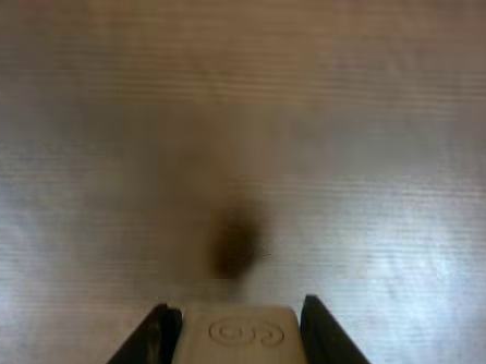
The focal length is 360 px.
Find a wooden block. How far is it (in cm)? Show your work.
Pixel: (239, 352)
Opposite edges: (175, 349), (302, 349)
Span in the image = 302 − 175 = 127 px
Physical span ≈ 2.8 cm
Distance from the camera = focal length × physical span / span in the image = 360 × 2.8 / 127 = 7.9 cm
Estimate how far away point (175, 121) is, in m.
0.094
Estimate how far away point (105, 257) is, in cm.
10.8
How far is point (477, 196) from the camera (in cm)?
10.7
